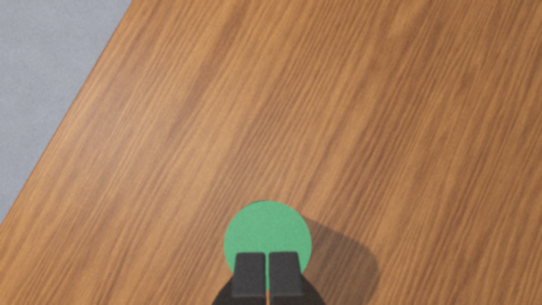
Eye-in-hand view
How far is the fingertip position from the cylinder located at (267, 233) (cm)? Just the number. 6.9
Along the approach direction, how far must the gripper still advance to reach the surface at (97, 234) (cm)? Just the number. 13.6
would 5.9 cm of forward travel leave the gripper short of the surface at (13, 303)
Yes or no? yes
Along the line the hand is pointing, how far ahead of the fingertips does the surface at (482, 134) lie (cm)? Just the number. 16.7
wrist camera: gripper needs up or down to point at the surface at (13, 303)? down
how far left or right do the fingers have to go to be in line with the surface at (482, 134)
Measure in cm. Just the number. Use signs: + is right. 15.3
